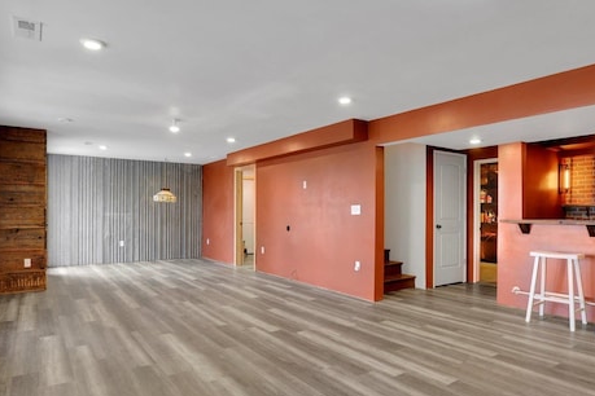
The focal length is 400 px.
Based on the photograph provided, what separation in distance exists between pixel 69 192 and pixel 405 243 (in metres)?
7.17

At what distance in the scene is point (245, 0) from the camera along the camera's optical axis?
7.43 ft

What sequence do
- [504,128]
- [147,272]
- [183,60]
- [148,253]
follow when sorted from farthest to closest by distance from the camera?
[148,253] > [147,272] > [504,128] > [183,60]

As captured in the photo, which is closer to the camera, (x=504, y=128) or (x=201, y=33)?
(x=201, y=33)

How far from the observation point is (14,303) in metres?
5.24

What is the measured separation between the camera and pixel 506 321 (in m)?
4.32

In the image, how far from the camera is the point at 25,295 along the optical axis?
572 cm

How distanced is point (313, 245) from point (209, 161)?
4.32m

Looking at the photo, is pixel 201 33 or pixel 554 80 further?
pixel 554 80

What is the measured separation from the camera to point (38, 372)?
303 cm

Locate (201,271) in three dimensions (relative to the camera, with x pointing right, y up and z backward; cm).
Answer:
(-189, -145, -793)

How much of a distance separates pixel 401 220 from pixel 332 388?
4.23 m

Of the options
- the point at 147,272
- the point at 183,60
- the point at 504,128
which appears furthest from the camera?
the point at 147,272

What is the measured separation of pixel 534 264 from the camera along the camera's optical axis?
14.5ft

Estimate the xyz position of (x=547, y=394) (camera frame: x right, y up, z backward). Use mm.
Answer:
(1667, -1309, -2608)

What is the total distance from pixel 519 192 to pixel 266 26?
4.13 metres

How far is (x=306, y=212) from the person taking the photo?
6628 millimetres

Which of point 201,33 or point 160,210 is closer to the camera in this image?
point 201,33

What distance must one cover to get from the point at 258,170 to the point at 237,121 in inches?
109

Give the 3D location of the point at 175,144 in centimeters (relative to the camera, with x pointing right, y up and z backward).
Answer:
(-218, 96, -726)

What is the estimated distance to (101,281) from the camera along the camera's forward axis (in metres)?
6.82

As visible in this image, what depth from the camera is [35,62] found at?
3.33 metres

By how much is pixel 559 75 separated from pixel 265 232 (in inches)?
218
